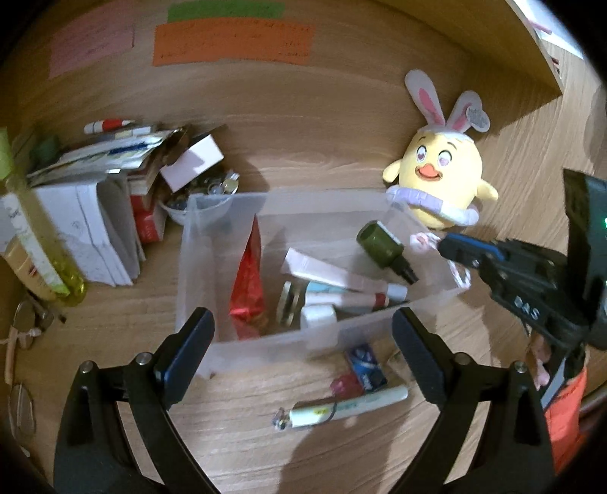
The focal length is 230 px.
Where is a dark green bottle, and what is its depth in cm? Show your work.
Location: (378, 242)
Endpoints: (378, 266), (401, 242)
Size in pixels = √((401 - 378)² + (266 - 242)²) = 33 px
Physical size ≈ 4.0 cm
Depth = focal length × physical size / size in pixels = 230 × 4.0 / 33 = 27.9 cm
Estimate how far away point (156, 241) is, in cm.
26.6
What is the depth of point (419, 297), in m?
0.258
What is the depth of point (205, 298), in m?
0.191
